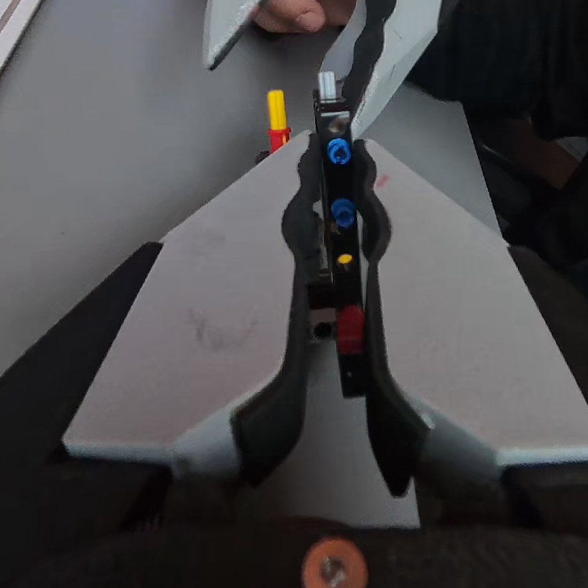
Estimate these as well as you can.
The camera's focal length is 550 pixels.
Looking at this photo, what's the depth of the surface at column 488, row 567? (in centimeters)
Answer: The camera is 5.5 cm from the surface at column 488, row 567.
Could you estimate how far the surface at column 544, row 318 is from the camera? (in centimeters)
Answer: Somewhere near 8.1 cm.
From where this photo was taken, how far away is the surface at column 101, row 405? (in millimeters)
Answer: The depth is 75 mm.
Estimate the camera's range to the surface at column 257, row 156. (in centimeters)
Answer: About 21.6 cm from the camera.
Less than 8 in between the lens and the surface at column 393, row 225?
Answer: Yep.
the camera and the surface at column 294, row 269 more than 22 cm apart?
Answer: Nope.
